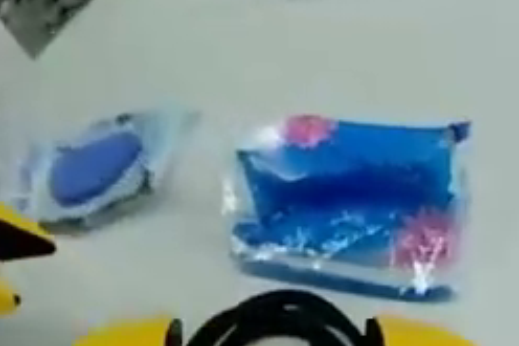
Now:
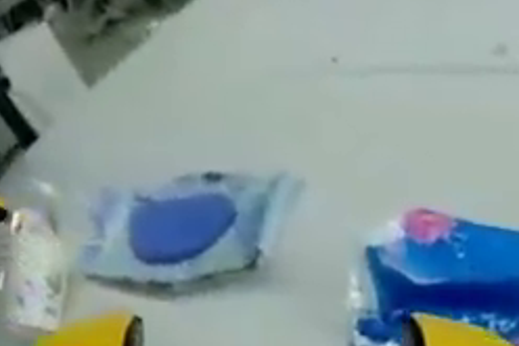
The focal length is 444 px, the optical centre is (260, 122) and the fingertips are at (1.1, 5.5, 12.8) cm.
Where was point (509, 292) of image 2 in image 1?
[379, 180]
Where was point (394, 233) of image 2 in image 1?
[273, 140]
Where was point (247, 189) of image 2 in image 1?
[149, 123]
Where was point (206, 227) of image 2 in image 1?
[114, 164]
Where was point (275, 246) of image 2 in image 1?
[168, 170]
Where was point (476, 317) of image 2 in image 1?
[352, 215]
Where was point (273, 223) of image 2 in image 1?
[166, 148]
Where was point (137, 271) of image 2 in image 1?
[54, 214]
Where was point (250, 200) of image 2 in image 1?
[150, 131]
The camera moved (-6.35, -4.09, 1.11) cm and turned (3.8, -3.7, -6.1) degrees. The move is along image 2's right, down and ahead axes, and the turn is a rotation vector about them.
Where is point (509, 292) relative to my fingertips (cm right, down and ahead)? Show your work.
In image 1: (379, 180)
Lens distortion: too large to triangulate
Depth by eye ≈ 19.6 cm
Right of the camera ≈ 13.2 cm
Down from the camera ≈ 9.0 cm
From the fingertips = (right, down, depth) - fingertips = (13.2, 9.0, 19.6) - (1.1, 5.5, 12.8) = (12.1, 3.5, 6.8) cm
Between the fingers? no
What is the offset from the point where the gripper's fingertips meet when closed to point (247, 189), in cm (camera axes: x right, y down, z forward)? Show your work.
In image 1: (149, 123)
Lens distortion: small
Without the rotation = (149, 123) rotated by (-3.8, 3.7, 6.1) degrees = (178, 142)
Parallax in x = 178 - 247 = -69 px
Pixels from centre = 178 - 260 = -82 px
Depth = (focal length * move right - pixels from centre * move ahead) / parallax = (444 * (-6.35) - (-82) * 1.11) / (-69) = (-2819.4 - (-91.02)) / (-69) = -2728.38 / (-69) = 39.5 cm
Right of the camera = (x - centre x) * depth / focal length = (247 - 260) * 39.5 / 444 = -1.2 cm
Down from the camera = (y - centre y) * depth / focal length = (189 - 122) * 39.5 / 444 = 6.0 cm
From the fingertips = (right, down, depth) - fingertips = (-1.2, 6.0, 39.5) - (1.1, 5.5, 12.8) = (-2.3, 0.5, 26.7) cm
Between the fingers? no
